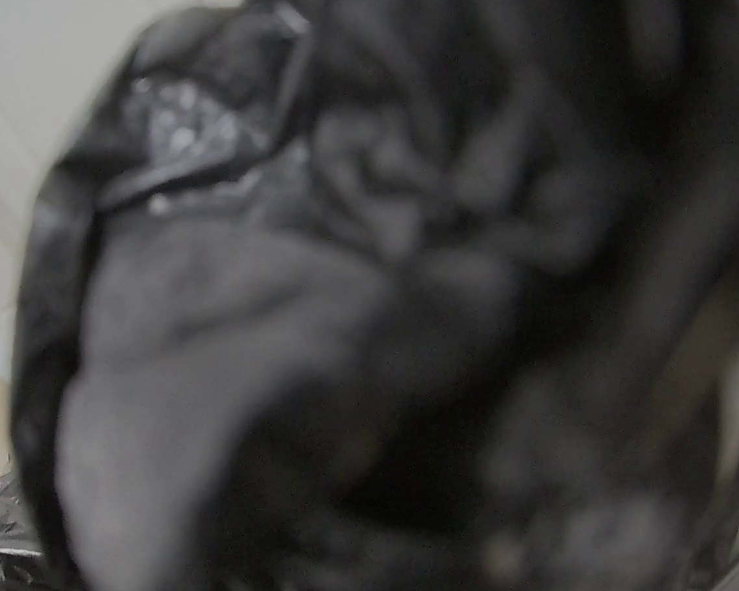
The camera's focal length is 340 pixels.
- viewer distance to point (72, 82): 270 millimeters.
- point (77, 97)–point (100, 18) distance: 110 millimeters.
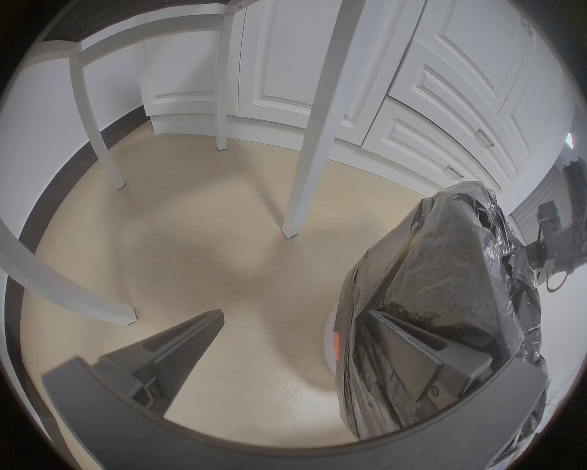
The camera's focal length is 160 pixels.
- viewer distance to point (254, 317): 222 millimeters.
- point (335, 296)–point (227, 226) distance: 242 millimeters.
